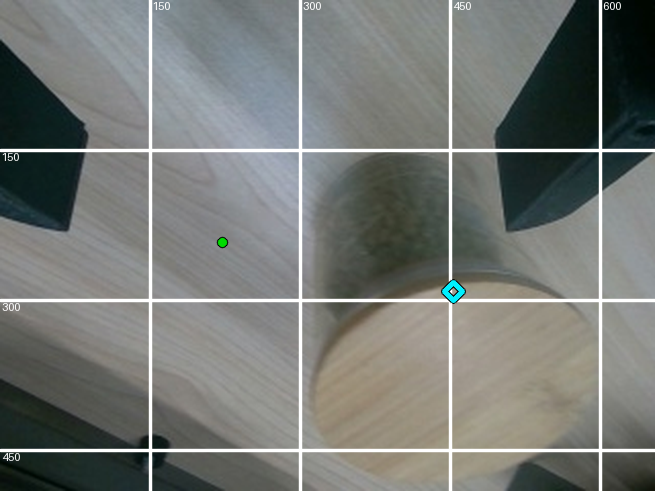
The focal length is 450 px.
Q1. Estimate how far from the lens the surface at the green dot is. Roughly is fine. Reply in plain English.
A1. Relative to the camera, the surface at the green dot sits at a depth of 17 cm.

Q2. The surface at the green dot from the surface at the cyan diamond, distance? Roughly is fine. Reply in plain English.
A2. The vector from the surface at the green dot to the surface at the cyan diamond has a length of 10 cm.

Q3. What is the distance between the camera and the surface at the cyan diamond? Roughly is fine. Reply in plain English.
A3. The picture puts the surface at the cyan diamond at a depth of 9 cm.

